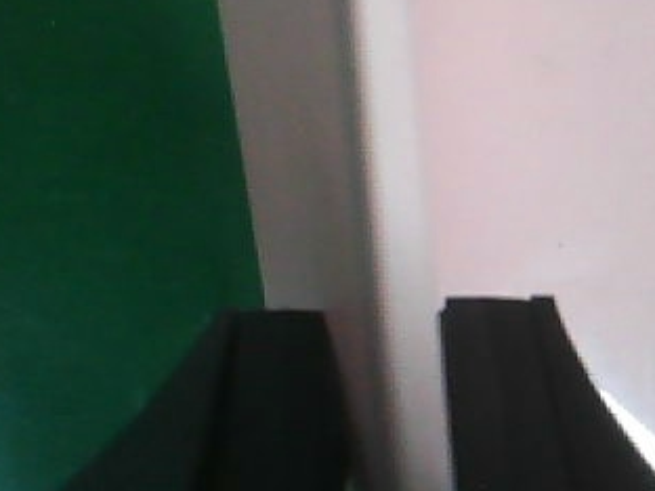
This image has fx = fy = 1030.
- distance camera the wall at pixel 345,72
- roughly 4.1 inches
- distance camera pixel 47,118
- roughly 15.6 inches
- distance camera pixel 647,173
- roughly 8.3 inches
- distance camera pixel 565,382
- roughly 3.6 inches
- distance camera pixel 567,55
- roughly 8.2 inches
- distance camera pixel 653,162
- roughly 8.3 inches
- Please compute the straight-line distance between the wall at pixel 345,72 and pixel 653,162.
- roughly 4.9 inches
